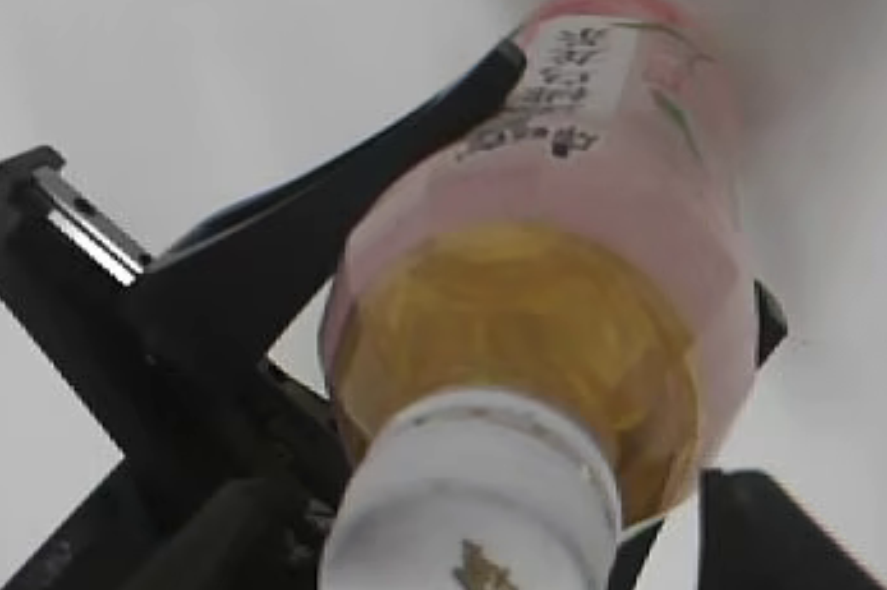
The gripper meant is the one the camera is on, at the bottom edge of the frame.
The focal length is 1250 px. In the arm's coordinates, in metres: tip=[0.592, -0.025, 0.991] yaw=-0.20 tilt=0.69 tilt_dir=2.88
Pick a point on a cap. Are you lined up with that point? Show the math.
Cap: at (466, 555)
Going straight down, the gripper lands at: (576, 510)
Gap right in the image: about -0.008 m
Gap up in the image: about -0.005 m
Image right, in the arm's axes = (cos(yaw), sin(yaw)) = (cos(-0.20), sin(-0.20)) = (0.980, -0.199)
Image up, in the arm's axes = (-sin(yaw), cos(yaw)) = (0.199, 0.980)
Move = gap right * image right + gap up * image up = -0.008 * (0.980, -0.199) + (-0.005) * (0.199, 0.980) = (-0.009, -0.003) m
New position = tip + move = (0.592, -0.025) + (-0.009, -0.003) = (0.583, -0.028) m
Length of the move = sqrt((-0.009)^2 + (-0.003)^2) = 0.009 m
Lined up (within 0.02 m)? 0.009 < 0.02, so yes
